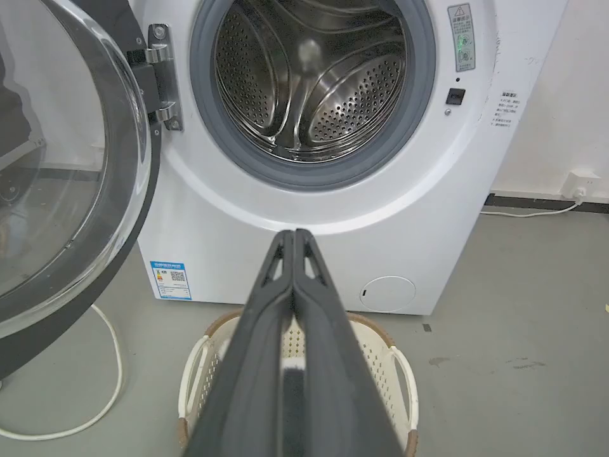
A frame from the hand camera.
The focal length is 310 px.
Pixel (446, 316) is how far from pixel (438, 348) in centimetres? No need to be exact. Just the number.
10

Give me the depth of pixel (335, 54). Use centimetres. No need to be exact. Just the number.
73

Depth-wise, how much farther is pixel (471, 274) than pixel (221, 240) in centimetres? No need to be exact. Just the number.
28

